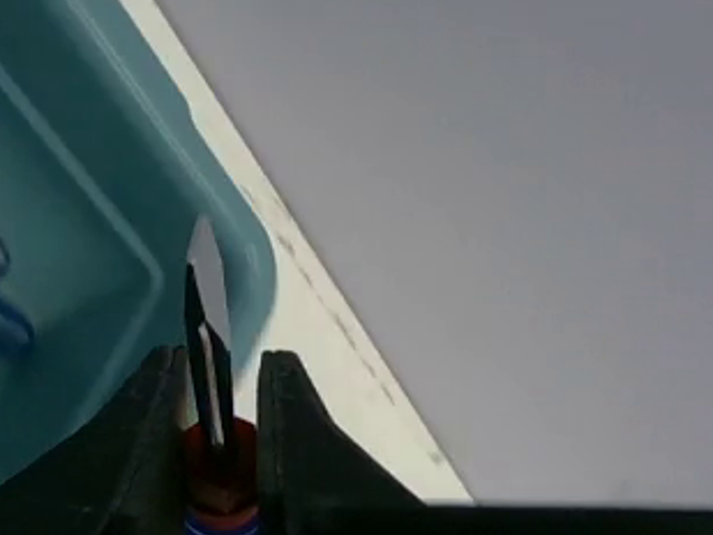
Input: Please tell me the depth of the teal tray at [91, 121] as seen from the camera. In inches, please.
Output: Maybe 11.6 inches.
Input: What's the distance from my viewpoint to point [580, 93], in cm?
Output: About 39.4 centimeters from the camera.
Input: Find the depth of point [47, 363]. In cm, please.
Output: It's about 33.0 centimeters away.
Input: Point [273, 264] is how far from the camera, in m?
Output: 0.342 meters.
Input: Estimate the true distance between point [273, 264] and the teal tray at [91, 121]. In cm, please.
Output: Estimated: 8.8 centimeters.
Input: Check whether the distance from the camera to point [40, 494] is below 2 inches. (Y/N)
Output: N
